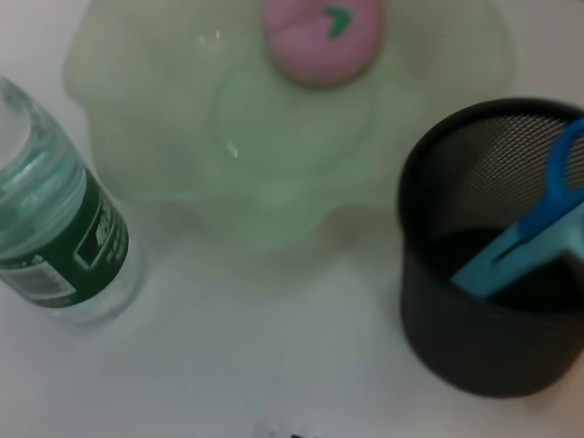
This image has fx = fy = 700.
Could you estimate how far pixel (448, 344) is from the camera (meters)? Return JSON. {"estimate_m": 0.276}
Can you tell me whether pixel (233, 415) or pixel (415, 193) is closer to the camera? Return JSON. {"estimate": "pixel (415, 193)"}
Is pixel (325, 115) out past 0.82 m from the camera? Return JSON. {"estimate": false}
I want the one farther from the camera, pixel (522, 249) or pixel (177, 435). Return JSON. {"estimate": "pixel (177, 435)"}
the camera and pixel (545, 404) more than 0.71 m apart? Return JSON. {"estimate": false}
